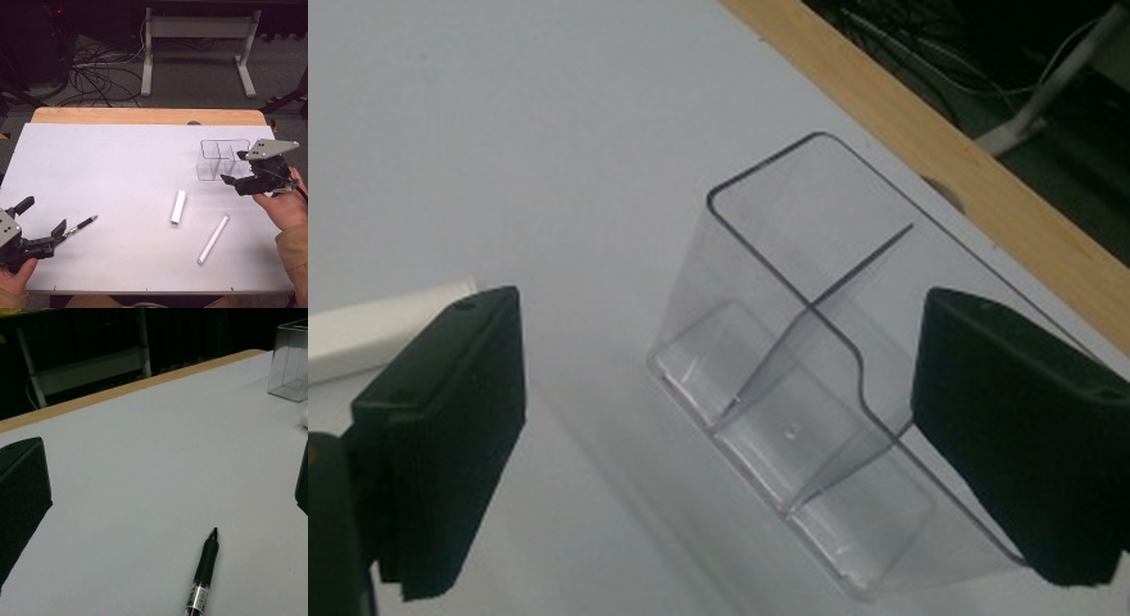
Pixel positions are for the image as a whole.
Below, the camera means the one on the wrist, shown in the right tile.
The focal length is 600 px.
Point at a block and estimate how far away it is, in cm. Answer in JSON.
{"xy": [330, 342], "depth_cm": 20.9}
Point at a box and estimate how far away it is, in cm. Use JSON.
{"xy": [821, 380], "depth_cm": 16.9}
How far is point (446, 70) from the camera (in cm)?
32.5
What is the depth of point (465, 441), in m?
0.072
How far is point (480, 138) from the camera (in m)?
0.303
